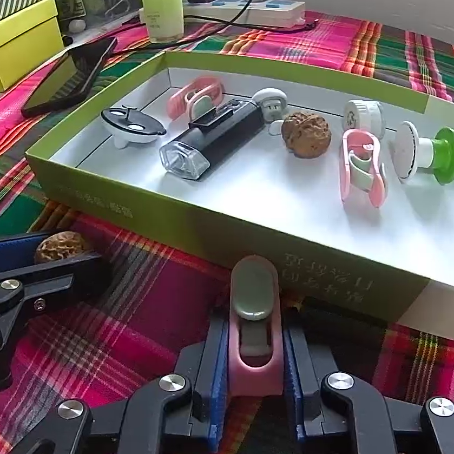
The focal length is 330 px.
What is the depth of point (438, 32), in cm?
43.8
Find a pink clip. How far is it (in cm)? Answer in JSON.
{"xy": [206, 85], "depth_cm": 22.8}
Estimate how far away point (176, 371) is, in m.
0.087
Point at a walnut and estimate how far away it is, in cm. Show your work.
Pixel: (306, 131)
Edge pixels: (281, 131), (330, 138)
Apparent size = sqrt((330 - 281)^2 + (138 - 131)^2) = 49 px
Physical size: about 2.8 cm
Distance from the camera = focal length * physical size / apparent size = 330 * 2.8 / 49 = 18.9 cm
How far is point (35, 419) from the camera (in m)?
0.101
